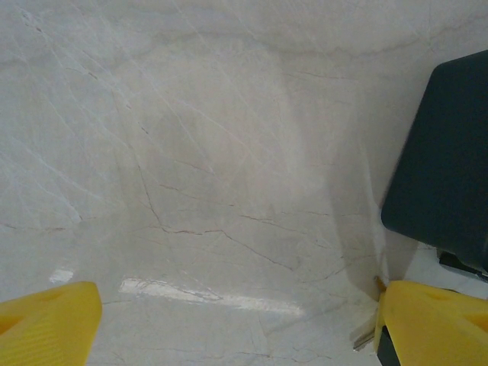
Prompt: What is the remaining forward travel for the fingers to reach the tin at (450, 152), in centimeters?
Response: It's 9.5 centimeters.

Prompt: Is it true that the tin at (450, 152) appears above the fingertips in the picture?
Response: Yes.

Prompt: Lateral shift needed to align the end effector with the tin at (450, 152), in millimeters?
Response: 122 millimeters right to line up with the tin at (450, 152).

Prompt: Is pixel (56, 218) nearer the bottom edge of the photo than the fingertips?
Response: No.

